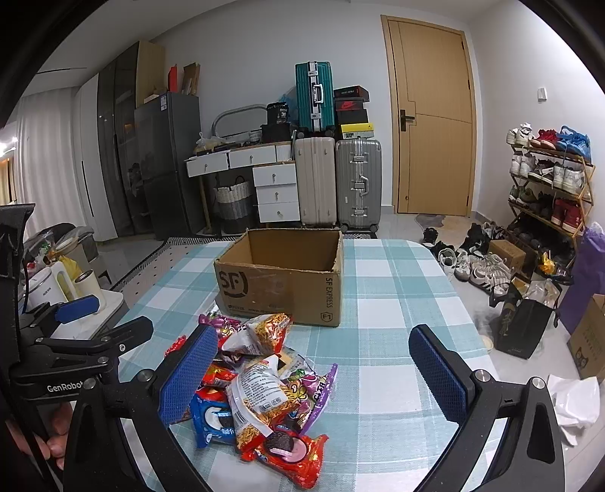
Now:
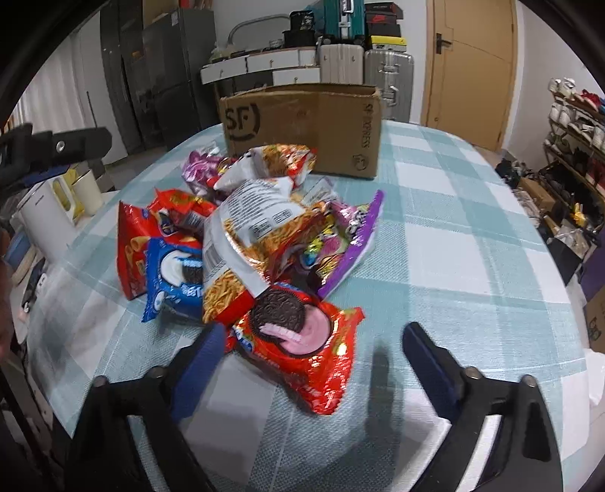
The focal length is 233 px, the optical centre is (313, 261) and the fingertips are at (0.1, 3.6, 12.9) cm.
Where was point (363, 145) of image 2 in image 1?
[328, 305]
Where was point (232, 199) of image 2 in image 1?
[245, 383]
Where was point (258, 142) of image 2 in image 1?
[248, 300]
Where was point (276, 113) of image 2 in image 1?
[259, 281]
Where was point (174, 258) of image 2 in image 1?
[212, 412]
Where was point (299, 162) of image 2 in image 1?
[281, 333]
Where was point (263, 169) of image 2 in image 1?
[257, 340]
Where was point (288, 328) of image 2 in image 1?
[285, 450]
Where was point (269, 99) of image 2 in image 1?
[253, 270]
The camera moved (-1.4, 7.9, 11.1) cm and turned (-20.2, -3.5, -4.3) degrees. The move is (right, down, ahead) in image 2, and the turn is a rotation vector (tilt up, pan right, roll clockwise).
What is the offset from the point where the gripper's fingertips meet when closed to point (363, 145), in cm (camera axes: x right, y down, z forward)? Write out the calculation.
Same point in image 1: (328, 305)
Lens distortion: too large to triangulate
Depth by eye ~ 24.4 cm
Right of the camera ~ 5.9 cm
Down from the camera ~ -13.7 cm
Offset = (right, down, depth) - fingertips = (5.9, -13.7, 24.4) - (0.1, 3.6, 12.9) = (5.8, -17.3, 11.5) cm
Between the fingers? no
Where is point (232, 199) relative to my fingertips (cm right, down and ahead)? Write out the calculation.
Same point in image 1: (245, 383)
Lens distortion: too large to triangulate
Depth by eye ~ 13.7 cm
Right of the camera ~ -5.1 cm
Down from the camera ~ -3.9 cm
Offset = (right, down, depth) - fingertips = (-5.1, -3.9, 13.7) - (0.1, 3.6, 12.9) = (-5.2, -7.5, 0.8) cm
Between the fingers? no
